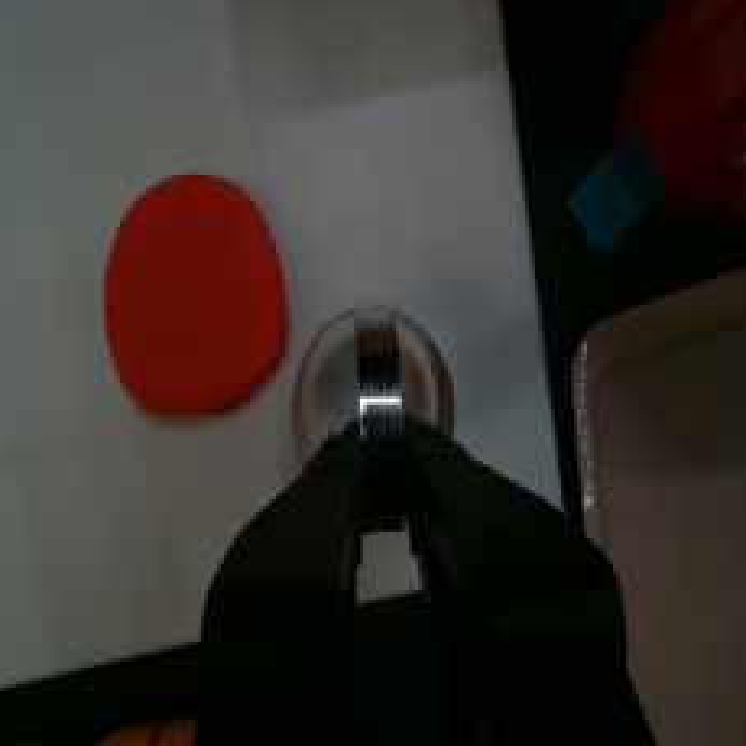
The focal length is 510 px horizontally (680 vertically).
Which is it in the photo: is the pink tray at (682, 423) to the left or to the right of the white cutting board at (361, 131)?

right

Quick one: the flat red dough at (199, 293) narrower than 2 in? Yes or no?

no

In image coordinates, is the pink tray at (682, 423) located right or left of the flat red dough at (199, 293)?

right

Down or up in the picture: which way must the white cutting board at (361, 131) go to end up at the flat red dough at (199, 293)?

down

